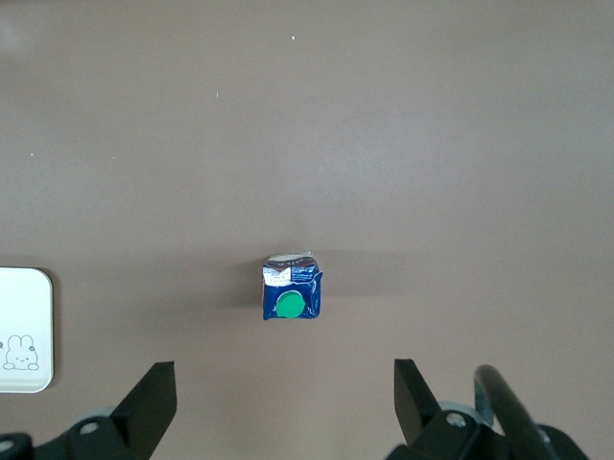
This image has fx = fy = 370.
Measured at the fingertips, my distance to the milk @ (291, 298) is 0.275 m.
